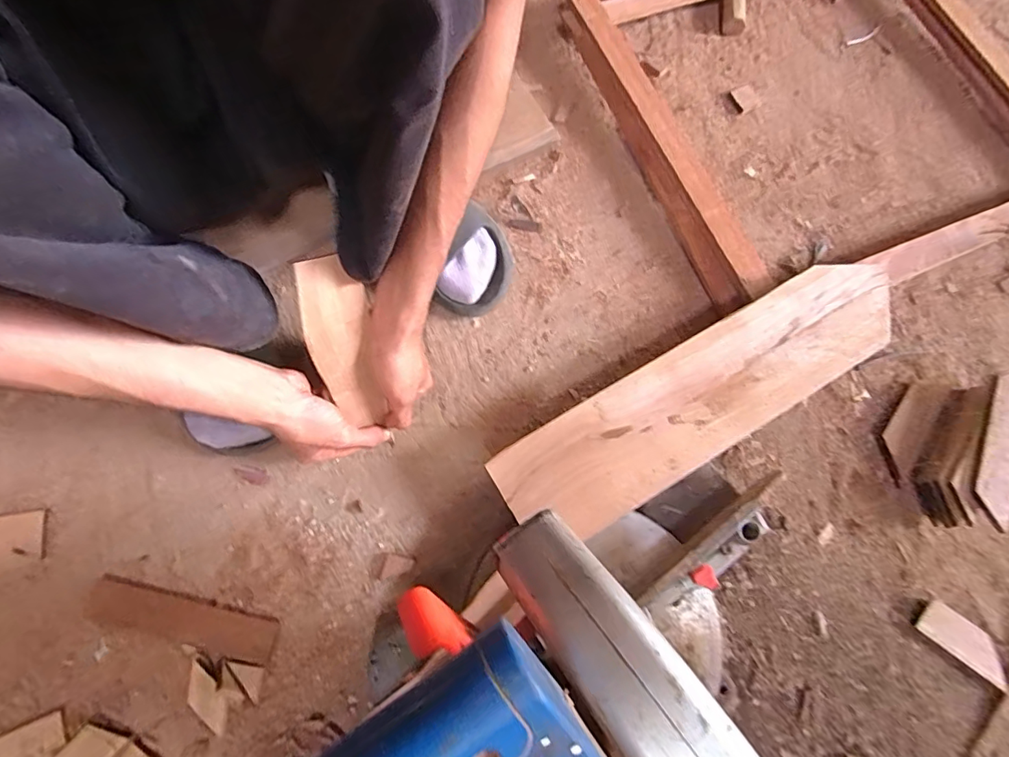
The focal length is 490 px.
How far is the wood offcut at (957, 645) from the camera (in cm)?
46.9
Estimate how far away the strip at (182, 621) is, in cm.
47.2
